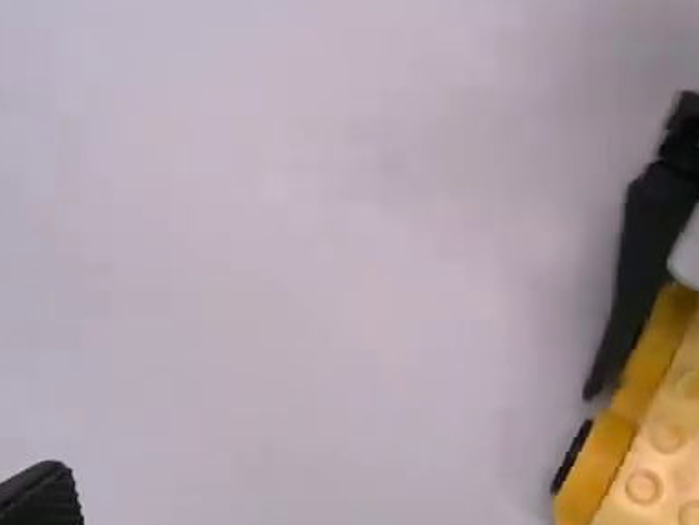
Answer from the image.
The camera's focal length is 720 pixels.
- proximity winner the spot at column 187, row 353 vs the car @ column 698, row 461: car @ column 698, row 461
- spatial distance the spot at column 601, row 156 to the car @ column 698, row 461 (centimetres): 12.8
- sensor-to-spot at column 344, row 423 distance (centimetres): 26.1
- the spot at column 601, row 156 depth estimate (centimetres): 27.5
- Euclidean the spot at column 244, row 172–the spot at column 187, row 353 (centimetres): 7.9
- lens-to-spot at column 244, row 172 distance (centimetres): 30.7
